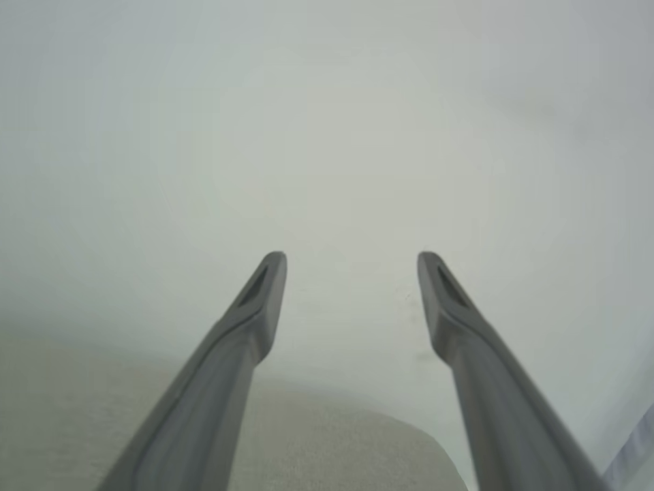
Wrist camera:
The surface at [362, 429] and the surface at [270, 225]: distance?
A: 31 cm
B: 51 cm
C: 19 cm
A: 31 cm
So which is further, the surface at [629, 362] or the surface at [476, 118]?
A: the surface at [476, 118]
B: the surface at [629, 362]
B: the surface at [629, 362]
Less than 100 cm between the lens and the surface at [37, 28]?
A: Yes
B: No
A: Yes
